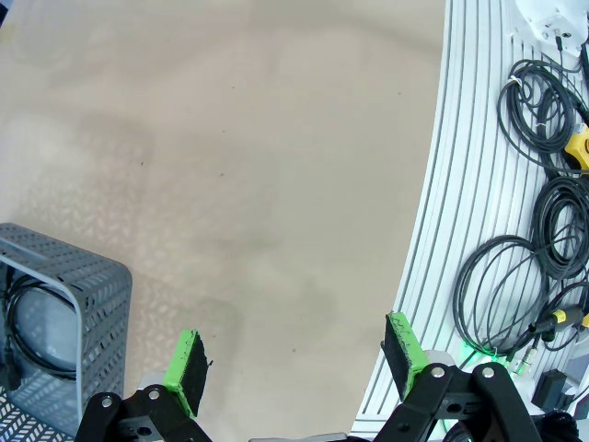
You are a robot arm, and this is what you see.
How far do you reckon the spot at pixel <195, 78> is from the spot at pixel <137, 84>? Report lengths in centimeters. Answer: 6.4
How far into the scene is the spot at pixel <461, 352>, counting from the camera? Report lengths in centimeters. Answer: 51.8
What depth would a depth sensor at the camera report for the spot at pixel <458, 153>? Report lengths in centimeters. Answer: 48.7
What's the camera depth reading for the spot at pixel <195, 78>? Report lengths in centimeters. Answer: 30.7
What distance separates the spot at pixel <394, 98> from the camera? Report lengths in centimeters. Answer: 32.6
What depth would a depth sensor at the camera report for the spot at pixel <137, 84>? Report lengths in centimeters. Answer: 30.2
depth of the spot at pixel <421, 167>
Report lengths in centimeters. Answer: 33.5
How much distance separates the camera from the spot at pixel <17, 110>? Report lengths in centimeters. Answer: 28.8
